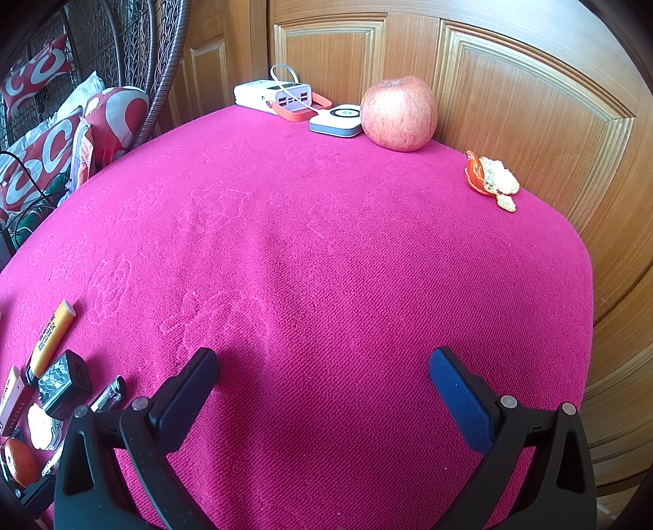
From the camera, how far is the spot at (x=203, y=260)?
Answer:
~14.9 cm.
I need to know which of the spot at (x=112, y=269) and the spot at (x=284, y=427) is farther from the camera.
Answer:
The spot at (x=112, y=269).
Pick the nearer of the spot at (x=154, y=257) and the spot at (x=477, y=449).
Answer:
The spot at (x=477, y=449).
Can you estimate how far the spot at (x=477, y=449) is from the spot at (x=418, y=432)?
Answer:
~3.9 cm.
Give me the depth of the spot at (x=418, y=432).
Answer:
~9.1 cm.
Report the depth value at the spot at (x=412, y=260).
Answer:
~14.8 cm.
